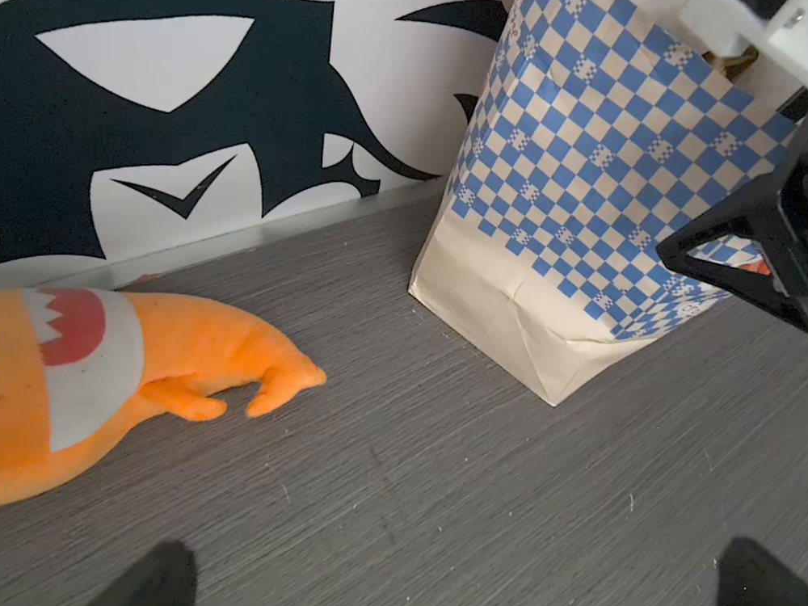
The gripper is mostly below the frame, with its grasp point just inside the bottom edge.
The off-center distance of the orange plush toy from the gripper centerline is twenty-one centimetres to the left.
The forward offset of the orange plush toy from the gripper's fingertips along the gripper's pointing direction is fourteen centimetres.
